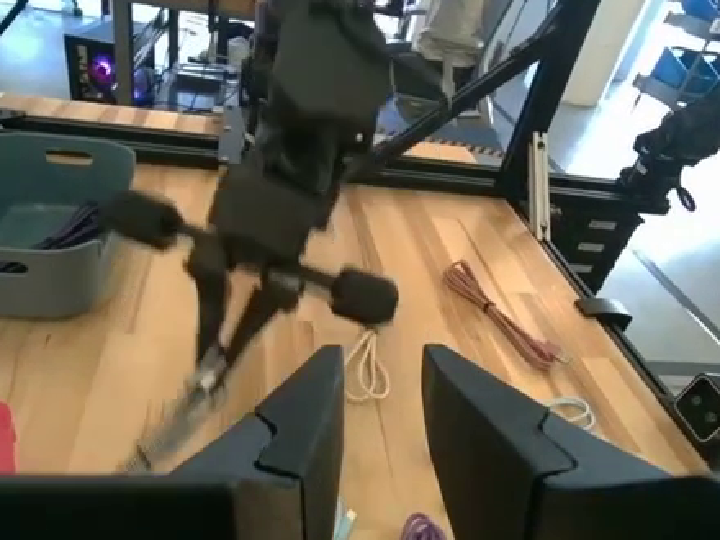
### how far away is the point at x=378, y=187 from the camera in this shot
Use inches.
29.7 inches

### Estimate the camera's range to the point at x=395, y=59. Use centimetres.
29.4 centimetres

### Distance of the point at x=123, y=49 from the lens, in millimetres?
1842 millimetres

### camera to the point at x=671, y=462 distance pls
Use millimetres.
435 millimetres

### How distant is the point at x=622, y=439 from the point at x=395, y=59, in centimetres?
35.9 centimetres

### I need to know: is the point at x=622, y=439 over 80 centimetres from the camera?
No

